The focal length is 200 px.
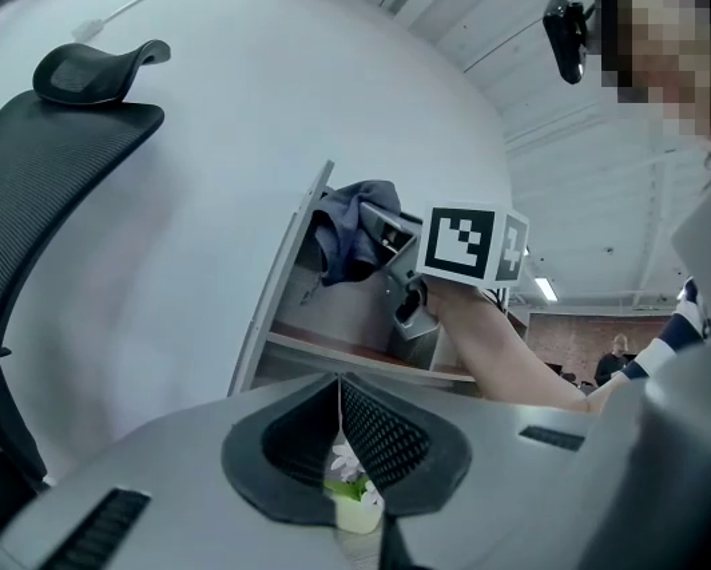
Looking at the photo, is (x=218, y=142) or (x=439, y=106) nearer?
(x=218, y=142)

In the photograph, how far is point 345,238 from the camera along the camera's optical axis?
0.266 m

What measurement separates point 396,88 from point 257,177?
0.620m

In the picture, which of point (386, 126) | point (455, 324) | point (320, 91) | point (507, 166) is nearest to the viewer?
point (455, 324)

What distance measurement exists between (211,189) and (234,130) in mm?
144

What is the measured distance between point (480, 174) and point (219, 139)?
0.958m

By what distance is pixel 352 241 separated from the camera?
0.886 feet

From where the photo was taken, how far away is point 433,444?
5.1 centimetres

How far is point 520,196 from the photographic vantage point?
5.883 ft

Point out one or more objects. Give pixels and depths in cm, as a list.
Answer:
- cloth (348, 229): 26.2 cm

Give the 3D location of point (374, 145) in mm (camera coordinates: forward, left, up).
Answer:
(471, -57, 374)

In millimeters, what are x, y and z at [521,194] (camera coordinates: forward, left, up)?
(1767, -1852, 960)

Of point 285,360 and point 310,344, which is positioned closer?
point 310,344

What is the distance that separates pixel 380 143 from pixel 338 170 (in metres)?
0.175

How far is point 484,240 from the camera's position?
134 mm

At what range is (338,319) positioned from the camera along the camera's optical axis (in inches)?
16.56

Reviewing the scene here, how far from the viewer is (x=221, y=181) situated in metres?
0.303

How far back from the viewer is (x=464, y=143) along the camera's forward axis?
70.1 cm
